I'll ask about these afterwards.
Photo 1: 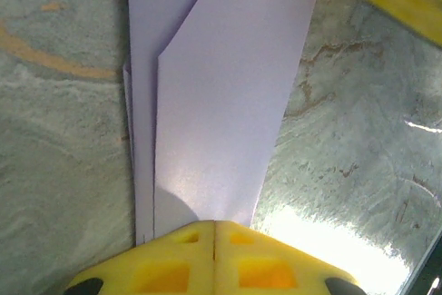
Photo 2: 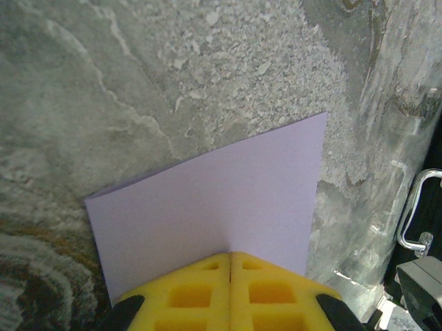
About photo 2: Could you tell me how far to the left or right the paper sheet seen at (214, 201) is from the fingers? left: 4 millimetres
